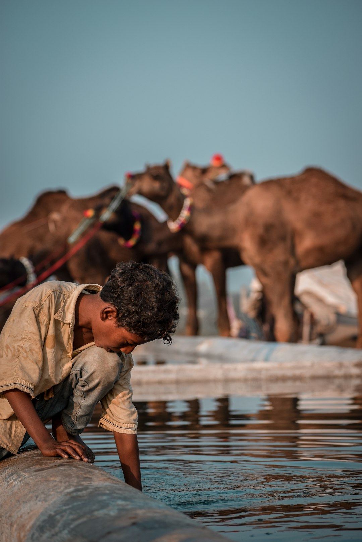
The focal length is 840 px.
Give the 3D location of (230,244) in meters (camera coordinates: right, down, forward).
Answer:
(0.95, -0.50, 16.06)

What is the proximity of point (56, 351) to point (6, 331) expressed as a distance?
215 mm

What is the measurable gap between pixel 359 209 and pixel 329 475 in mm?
11798

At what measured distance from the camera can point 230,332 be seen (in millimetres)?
18141

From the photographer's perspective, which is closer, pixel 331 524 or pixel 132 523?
pixel 132 523

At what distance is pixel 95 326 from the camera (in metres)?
3.39

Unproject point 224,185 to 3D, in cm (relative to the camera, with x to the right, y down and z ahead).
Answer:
(104, -203, 1986)

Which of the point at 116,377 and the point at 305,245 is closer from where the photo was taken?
the point at 116,377

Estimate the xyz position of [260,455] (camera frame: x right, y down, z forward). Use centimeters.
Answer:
(44, 102, 462)

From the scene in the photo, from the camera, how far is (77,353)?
3533mm

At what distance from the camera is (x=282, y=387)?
28.1 feet

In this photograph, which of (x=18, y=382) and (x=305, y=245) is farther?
(x=305, y=245)

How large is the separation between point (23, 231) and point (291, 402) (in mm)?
14803

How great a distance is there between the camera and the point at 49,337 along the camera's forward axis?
3.34 m

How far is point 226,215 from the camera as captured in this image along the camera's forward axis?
52.2 ft

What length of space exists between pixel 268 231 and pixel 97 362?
38.9 feet

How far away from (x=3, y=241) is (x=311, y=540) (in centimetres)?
1894

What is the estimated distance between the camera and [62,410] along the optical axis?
145 inches

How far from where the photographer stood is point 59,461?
3217mm

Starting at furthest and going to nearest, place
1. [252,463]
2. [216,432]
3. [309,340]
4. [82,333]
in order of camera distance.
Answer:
[309,340], [216,432], [252,463], [82,333]

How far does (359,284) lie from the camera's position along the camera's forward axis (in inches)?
619

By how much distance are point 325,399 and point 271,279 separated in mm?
7716

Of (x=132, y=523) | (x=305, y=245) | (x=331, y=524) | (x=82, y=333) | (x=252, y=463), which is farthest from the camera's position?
(x=305, y=245)
